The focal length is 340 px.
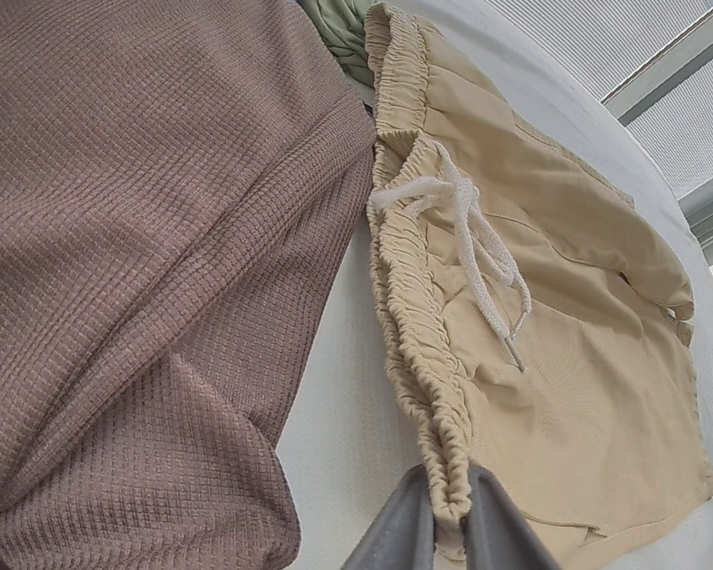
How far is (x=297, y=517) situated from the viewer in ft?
0.310

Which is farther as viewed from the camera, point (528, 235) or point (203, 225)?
point (528, 235)

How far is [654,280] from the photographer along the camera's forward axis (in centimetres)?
22.2

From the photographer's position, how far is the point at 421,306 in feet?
0.408

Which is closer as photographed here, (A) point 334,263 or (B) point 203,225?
(B) point 203,225

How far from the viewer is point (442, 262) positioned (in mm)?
151

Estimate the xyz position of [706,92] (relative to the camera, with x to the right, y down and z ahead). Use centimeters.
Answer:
(138.9, -85.6, 78.2)

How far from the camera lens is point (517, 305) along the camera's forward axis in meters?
0.163

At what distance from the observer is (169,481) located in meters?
0.081

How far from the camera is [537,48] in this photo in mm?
801

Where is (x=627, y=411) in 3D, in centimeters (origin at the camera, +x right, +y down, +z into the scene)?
(19.2, 9.4, 18.1)

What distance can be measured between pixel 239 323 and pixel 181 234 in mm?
34

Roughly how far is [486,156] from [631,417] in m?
0.214

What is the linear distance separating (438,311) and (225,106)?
0.116 metres

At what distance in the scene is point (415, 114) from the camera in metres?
0.179

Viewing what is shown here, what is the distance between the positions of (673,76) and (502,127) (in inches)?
58.03

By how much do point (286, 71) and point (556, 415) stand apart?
22.4cm

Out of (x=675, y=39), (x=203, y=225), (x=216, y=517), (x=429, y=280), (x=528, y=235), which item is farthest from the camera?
(x=675, y=39)

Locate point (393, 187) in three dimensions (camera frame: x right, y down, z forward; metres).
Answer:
(0.016, -0.044, 0.148)

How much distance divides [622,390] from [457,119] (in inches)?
8.68

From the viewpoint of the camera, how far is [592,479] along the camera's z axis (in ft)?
0.458

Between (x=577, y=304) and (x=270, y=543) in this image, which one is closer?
(x=270, y=543)

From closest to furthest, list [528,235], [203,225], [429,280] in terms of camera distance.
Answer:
[203,225] < [429,280] < [528,235]
